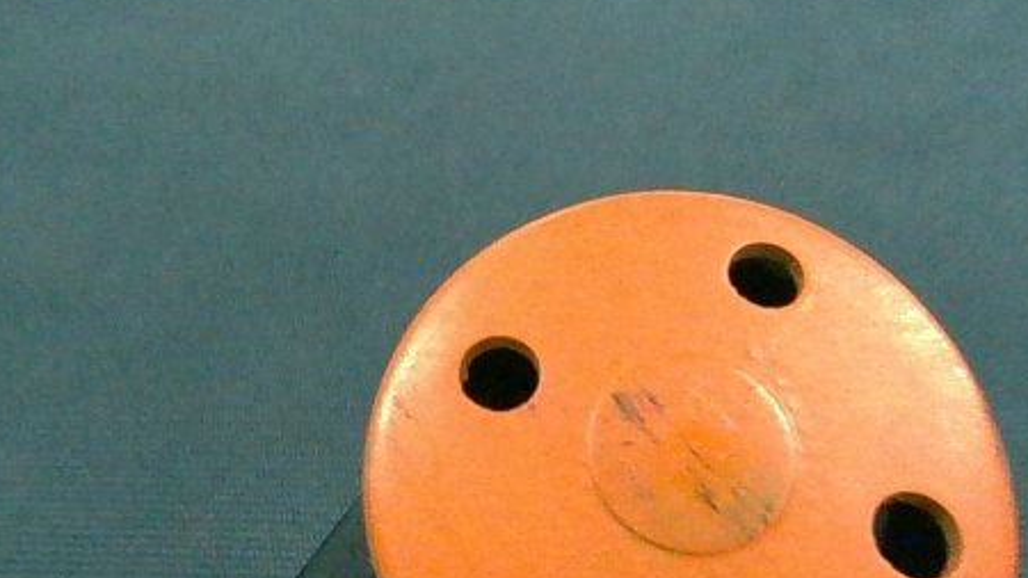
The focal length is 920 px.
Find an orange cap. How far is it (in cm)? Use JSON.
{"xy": [691, 496], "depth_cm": 6.4}
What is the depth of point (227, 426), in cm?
25.9
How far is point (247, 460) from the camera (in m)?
0.252
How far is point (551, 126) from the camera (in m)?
0.346
